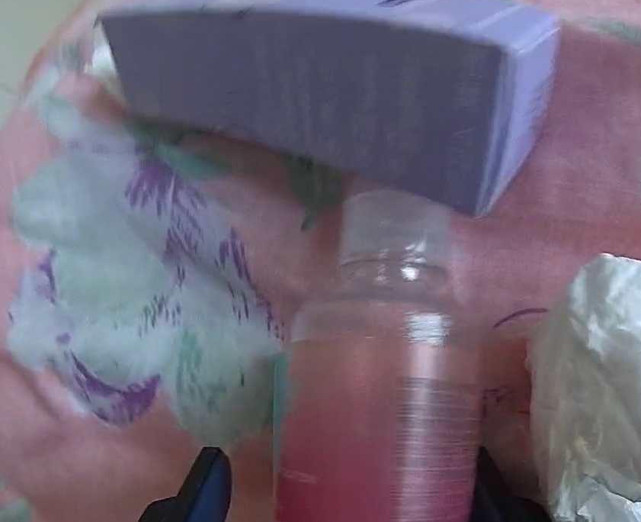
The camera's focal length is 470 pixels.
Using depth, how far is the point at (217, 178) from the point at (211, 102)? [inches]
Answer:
1.2 inches
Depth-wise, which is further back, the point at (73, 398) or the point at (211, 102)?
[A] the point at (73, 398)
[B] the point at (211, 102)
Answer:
[A]
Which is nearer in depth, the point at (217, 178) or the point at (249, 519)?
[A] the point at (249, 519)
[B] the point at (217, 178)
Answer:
[A]
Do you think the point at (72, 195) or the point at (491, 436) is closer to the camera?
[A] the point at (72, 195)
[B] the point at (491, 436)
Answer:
[B]
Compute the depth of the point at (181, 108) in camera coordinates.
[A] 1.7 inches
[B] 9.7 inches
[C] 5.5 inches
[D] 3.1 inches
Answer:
[C]
